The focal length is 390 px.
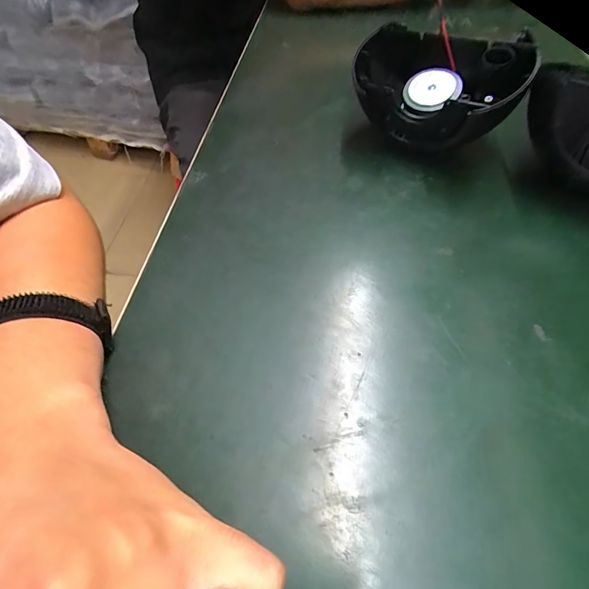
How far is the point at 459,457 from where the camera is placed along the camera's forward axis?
0.19 m

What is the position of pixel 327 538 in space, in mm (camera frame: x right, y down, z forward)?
(15, 109, 173)

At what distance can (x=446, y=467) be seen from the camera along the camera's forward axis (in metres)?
0.19

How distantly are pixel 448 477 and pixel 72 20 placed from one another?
64.99 inches

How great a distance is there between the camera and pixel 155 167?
1.62m

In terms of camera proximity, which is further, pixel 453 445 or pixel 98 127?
pixel 98 127

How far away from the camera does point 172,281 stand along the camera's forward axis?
0.27m

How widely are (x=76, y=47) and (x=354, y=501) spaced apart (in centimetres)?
164.4

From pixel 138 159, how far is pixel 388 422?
170.8 cm

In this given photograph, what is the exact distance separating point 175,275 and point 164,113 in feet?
2.38

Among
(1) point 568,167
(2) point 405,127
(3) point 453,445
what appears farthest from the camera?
(2) point 405,127

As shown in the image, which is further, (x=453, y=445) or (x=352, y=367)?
(x=352, y=367)

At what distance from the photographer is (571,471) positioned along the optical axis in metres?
0.19

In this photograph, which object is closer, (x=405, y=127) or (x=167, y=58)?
(x=405, y=127)

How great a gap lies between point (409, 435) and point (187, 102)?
2.616 feet

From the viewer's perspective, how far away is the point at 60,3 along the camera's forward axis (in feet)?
4.03

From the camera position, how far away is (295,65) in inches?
21.34

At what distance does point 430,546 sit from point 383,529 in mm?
21

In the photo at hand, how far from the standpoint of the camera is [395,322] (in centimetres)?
23.9

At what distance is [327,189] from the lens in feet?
1.08

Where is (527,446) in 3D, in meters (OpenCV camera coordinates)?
(0.116, 0.076, 0.193)

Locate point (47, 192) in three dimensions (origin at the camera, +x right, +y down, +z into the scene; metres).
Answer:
(-0.178, -0.073, 0.279)

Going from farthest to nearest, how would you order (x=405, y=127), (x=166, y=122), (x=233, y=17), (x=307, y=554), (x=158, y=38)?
(x=166, y=122)
(x=158, y=38)
(x=233, y=17)
(x=405, y=127)
(x=307, y=554)
